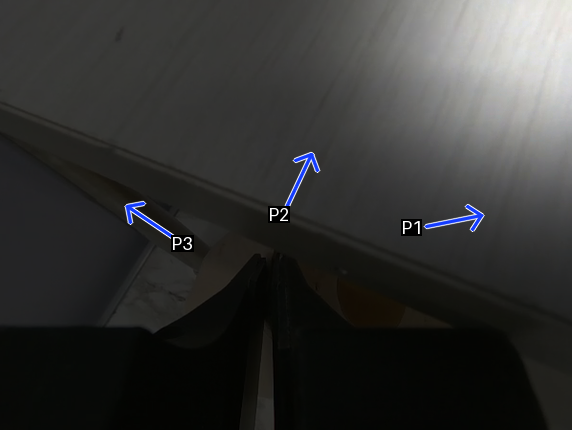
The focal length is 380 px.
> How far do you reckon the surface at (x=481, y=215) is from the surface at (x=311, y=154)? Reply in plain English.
Taking depth into account, the surface at (x=481, y=215) and the surface at (x=311, y=154) are 33 mm apart.
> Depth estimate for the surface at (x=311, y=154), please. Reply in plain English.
The camera depth at the surface at (x=311, y=154) is 75 mm.
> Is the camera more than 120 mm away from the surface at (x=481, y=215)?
No.
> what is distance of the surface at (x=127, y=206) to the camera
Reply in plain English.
The estimated depth of the surface at (x=127, y=206) from the camera is 225 mm.
